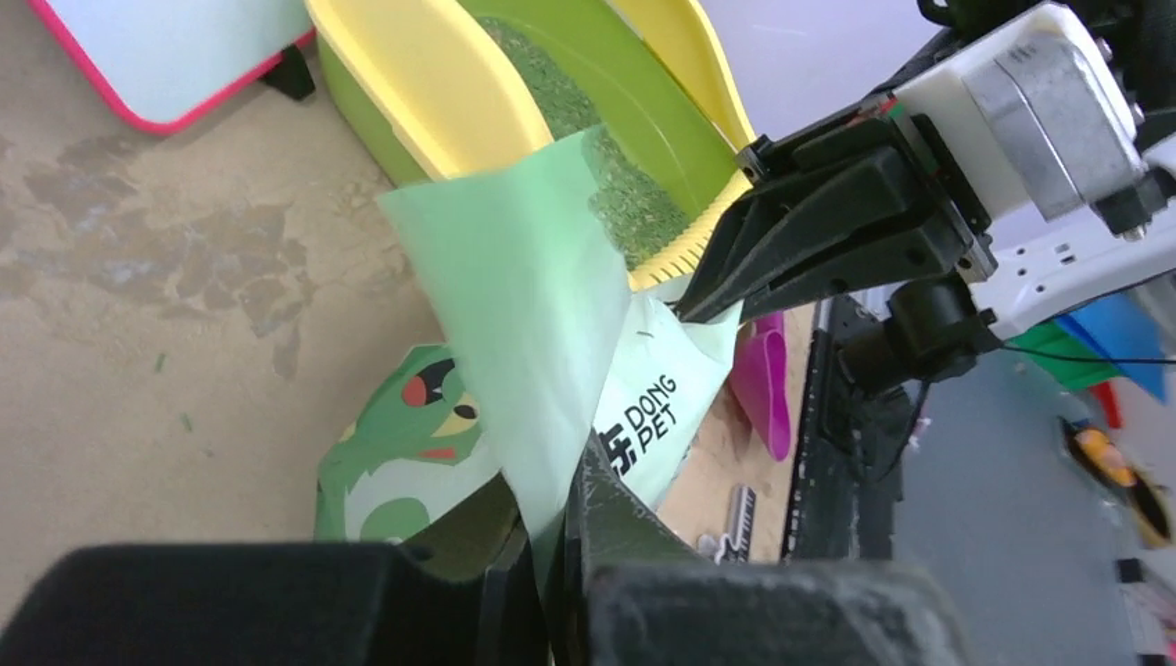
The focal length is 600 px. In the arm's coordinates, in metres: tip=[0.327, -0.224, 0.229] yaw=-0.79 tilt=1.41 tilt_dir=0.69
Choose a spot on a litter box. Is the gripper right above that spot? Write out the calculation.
Litter box: at (434, 100)
Where the gripper would land: (376, 578)
Gap right in the picture ≈ -0.037 m (measured in the arm's xy plane; from this camera angle, the point appears right of the landing spot)
Gap up in the picture ≈ 0.232 m
Picture right, in the arm's axes = (cos(yaw), sin(yaw)) = (cos(-0.79), sin(-0.79)) = (0.704, -0.710)
Picture up, in the arm's axes = (-sin(yaw), cos(yaw)) = (0.710, 0.704)
Move = gap right × picture right + gap up × picture up = -0.037 × (0.704, -0.710) + 0.232 × (0.710, 0.704) = (0.139, 0.190) m
Target = tip + move = (0.327, -0.224) + (0.139, 0.190) = (0.466, -0.034) m
Length of the move = √(0.139² + 0.190²) = 0.235 m
Lined up (within 0.02 m)? 0.235 ≥ 0.02, so no
